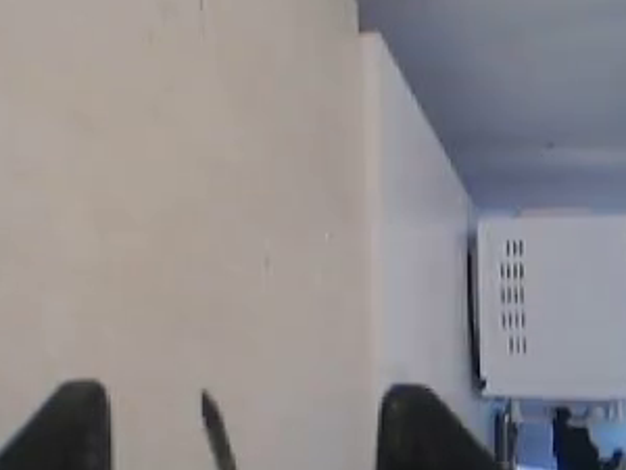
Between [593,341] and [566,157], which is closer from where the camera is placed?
[593,341]

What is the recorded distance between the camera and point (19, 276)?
36.7 centimetres

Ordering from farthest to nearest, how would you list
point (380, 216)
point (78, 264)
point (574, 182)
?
point (574, 182) → point (380, 216) → point (78, 264)

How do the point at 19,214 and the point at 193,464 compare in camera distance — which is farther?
the point at 193,464

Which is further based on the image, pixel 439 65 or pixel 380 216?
pixel 439 65

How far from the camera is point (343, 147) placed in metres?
0.913

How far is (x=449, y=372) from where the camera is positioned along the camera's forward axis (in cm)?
140.8

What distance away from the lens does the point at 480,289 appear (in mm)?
1659

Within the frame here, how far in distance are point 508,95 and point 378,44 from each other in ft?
1.733

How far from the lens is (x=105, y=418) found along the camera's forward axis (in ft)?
0.368

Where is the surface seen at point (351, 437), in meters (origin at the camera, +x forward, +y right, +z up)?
(0.867, 0.031, -0.167)

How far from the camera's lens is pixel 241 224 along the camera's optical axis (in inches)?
24.45

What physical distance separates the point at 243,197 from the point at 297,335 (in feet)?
0.455

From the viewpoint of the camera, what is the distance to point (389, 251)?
41.17 inches

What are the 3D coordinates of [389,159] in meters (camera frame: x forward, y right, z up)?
(1.067, 0.079, 0.078)

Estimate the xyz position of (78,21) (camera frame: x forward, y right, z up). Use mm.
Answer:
(428, -100, 91)

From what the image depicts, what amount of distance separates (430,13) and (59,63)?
87.8 centimetres

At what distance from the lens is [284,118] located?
0.739 m

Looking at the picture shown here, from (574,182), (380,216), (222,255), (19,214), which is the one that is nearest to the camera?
(19,214)

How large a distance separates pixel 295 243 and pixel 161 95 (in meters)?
0.246

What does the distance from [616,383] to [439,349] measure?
39.4cm

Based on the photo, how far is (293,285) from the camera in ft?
2.375

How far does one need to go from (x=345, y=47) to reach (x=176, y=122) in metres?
0.455
